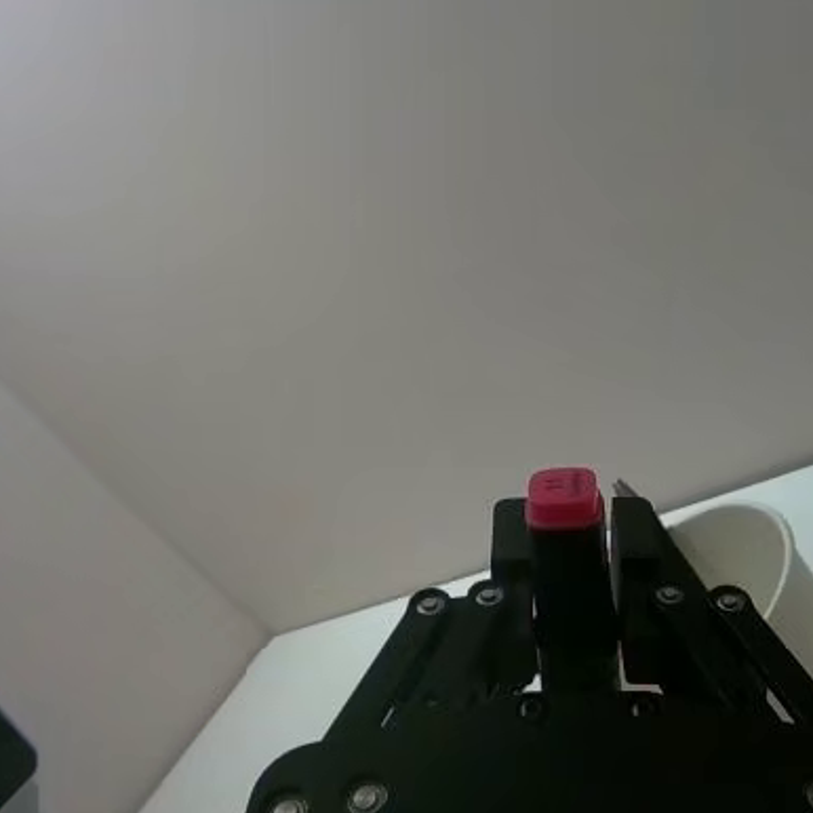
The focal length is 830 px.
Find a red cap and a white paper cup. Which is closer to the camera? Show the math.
Red cap: at (565, 502), depth ≈ 14.7 cm
White paper cup: at (742, 546), depth ≈ 30.7 cm
Compare the depths: 14.7 < 30.7
Answer: red cap
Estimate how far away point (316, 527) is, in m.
0.808
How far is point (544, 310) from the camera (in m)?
0.526
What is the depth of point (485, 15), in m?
0.426
